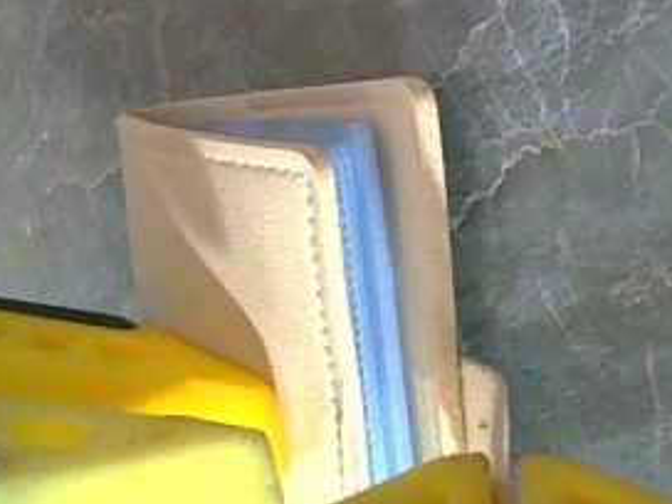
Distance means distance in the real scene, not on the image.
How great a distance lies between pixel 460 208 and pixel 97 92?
0.447ft

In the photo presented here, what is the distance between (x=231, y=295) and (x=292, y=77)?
0.041 metres

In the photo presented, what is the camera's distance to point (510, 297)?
139 millimetres

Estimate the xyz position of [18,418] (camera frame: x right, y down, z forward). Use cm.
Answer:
(-3.9, 2.0, 13.3)

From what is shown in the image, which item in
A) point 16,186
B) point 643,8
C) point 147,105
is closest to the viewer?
point 643,8

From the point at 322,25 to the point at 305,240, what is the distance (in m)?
0.043

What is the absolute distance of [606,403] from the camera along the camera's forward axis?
128mm

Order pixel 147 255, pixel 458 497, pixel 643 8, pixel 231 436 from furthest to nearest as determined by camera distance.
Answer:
1. pixel 147 255
2. pixel 231 436
3. pixel 643 8
4. pixel 458 497

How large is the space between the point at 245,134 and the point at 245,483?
0.056 metres

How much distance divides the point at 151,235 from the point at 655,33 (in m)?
0.102

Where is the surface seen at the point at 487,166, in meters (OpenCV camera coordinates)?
(0.022, -0.012, 0.137)

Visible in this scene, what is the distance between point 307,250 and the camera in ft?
0.465

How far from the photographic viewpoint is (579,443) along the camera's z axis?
0.134 metres

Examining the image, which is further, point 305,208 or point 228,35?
point 228,35

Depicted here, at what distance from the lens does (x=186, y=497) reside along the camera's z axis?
12.9 centimetres

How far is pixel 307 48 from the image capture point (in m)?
0.169

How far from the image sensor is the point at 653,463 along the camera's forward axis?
0.403 feet

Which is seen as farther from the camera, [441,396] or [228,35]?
[228,35]

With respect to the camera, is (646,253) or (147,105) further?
(147,105)

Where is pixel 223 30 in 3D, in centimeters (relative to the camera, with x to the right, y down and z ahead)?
(-2.2, -4.3, 19.2)

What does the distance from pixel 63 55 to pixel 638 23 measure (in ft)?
0.626

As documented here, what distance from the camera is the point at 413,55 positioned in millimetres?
146

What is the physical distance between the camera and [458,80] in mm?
139
